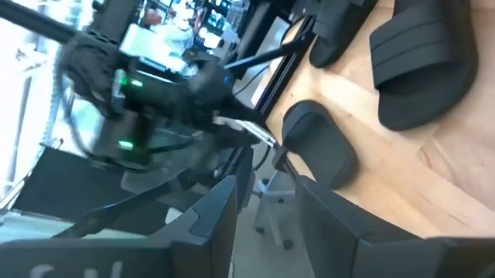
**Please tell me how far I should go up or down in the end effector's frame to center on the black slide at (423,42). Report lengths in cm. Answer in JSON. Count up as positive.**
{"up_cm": 6.1}

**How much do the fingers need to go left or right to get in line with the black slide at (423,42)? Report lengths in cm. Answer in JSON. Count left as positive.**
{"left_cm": -19.2}

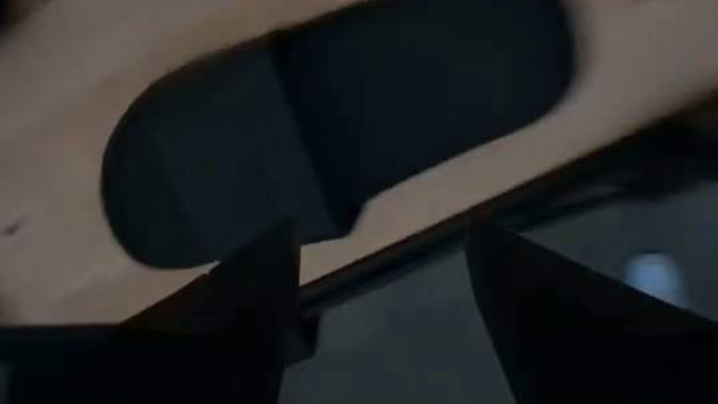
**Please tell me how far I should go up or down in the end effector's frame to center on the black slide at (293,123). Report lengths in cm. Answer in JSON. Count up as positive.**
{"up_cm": 1.1}

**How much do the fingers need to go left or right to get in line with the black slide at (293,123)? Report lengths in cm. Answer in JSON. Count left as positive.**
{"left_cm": 3.2}

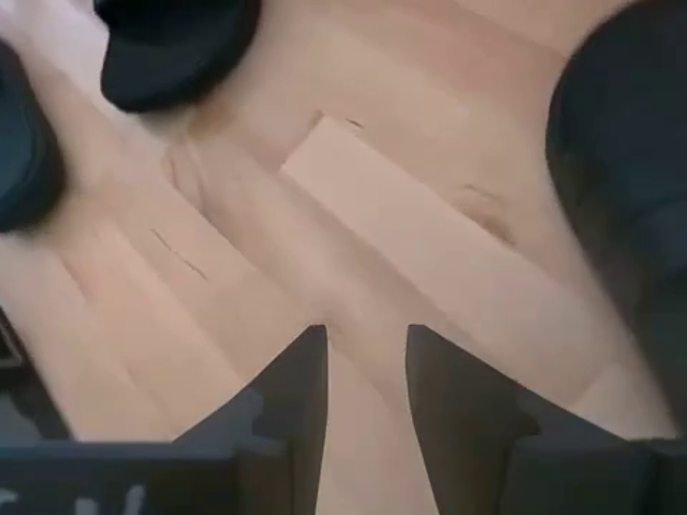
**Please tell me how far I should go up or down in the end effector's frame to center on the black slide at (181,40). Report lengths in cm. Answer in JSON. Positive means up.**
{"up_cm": 8.4}

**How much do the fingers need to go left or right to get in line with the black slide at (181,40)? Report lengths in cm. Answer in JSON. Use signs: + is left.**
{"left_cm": 10.2}

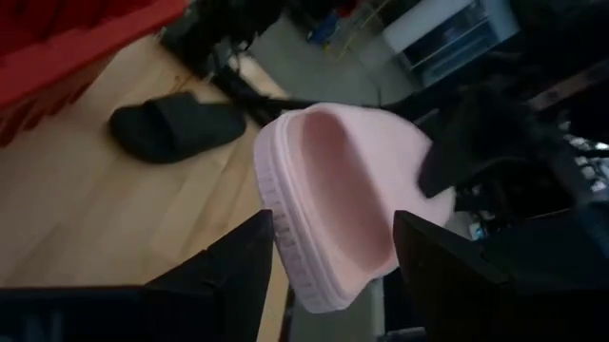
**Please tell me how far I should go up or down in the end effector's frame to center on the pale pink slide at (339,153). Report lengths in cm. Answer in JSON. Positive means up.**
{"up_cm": 1.6}

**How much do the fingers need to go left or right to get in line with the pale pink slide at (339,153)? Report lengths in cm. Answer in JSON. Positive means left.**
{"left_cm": -0.4}

